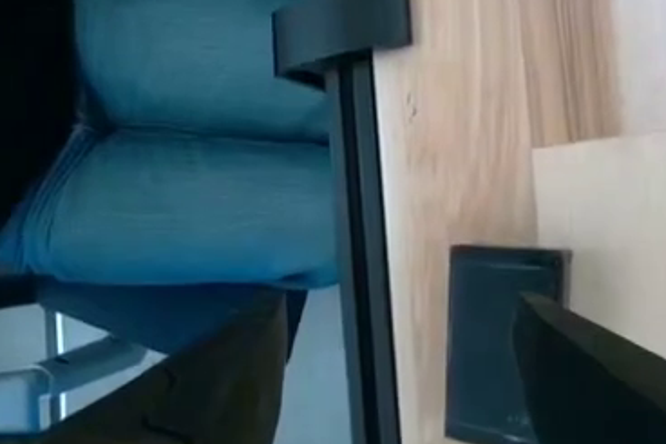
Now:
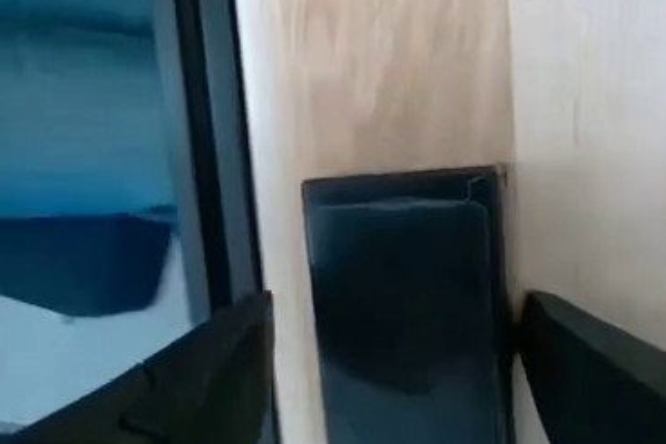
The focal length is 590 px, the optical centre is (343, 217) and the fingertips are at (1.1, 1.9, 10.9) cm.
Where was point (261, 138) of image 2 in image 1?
[393, 234]
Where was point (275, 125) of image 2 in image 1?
[402, 225]
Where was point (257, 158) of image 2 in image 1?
[390, 246]
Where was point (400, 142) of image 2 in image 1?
[473, 234]
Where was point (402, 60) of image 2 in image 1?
[473, 189]
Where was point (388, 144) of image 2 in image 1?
[466, 235]
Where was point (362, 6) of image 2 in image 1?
[451, 157]
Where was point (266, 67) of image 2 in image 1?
[397, 191]
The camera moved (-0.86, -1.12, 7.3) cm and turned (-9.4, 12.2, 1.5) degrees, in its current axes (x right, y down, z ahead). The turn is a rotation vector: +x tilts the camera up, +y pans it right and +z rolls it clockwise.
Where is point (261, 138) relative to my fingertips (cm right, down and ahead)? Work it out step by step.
Match in image 1: (393, 234)
Lens distortion: small
Corrected for the turn = (393, 234) rotated by (9.4, -12.2, -1.5) degrees = (266, 137)
Shift in x = 266 - 261 = 5 px, too small to triangulate
Depth ≈ 9.9 cm
Right of the camera = (x - centre x) * depth / focal length = (261 - 343) * 9.9 / 590 = -1.4 cm
Down from the camera = (y - centre y) * depth / focal length = (138 - 217) * 9.9 / 590 = -1.3 cm
From the fingertips = (right, down, depth) - fingertips = (-1.4, -1.3, 9.9) - (1.1, 1.9, 10.9) = (-2.5, -3.2, -1.0) cm
Would closing now pinch that exact spot? no
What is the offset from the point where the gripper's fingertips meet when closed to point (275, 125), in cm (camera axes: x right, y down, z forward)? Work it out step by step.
Match in image 1: (402, 225)
Lens distortion: small
Corrected for the turn = (402, 225) rotated by (9.4, -12.2, -1.5) degrees = (274, 127)
Shift in y = 127 - 125 = 2 px, too small to triangulate
Depth ≈ 9.8 cm
Right of the camera = (x - centre x) * depth / focal length = (275 - 343) * 9.8 / 590 = -1.1 cm
Down from the camera = (y - centre y) * depth / focal length = (125 - 217) * 9.8 / 590 = -1.5 cm
From the fingertips = (right, down, depth) - fingertips = (-1.1, -1.5, 9.8) - (1.1, 1.9, 10.9) = (-2.2, -3.4, -1.1) cm
Would closing now pinch that exact spot? no
